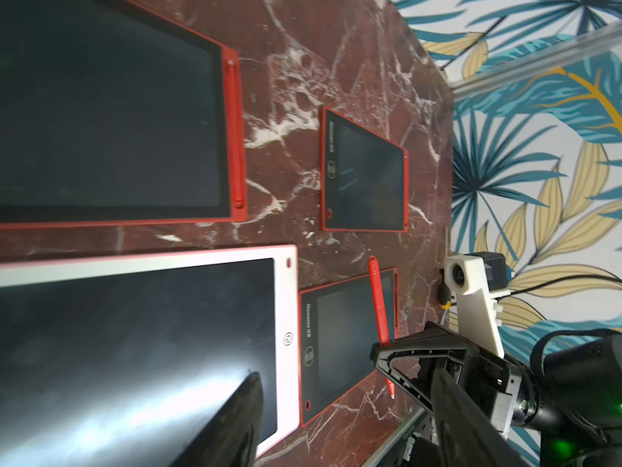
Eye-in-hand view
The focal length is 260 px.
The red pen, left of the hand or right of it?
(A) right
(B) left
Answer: A
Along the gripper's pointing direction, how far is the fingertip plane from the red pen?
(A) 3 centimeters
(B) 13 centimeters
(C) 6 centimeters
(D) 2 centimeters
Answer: B
